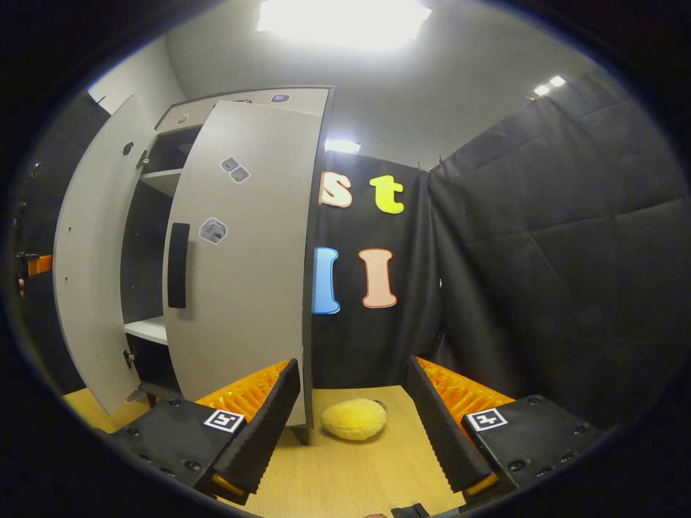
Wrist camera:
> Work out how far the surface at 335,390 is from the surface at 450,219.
about 105.3 cm
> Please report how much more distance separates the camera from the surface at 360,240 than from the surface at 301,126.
about 63.1 cm
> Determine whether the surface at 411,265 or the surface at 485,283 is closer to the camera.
the surface at 485,283
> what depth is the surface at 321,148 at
about 43.3 cm
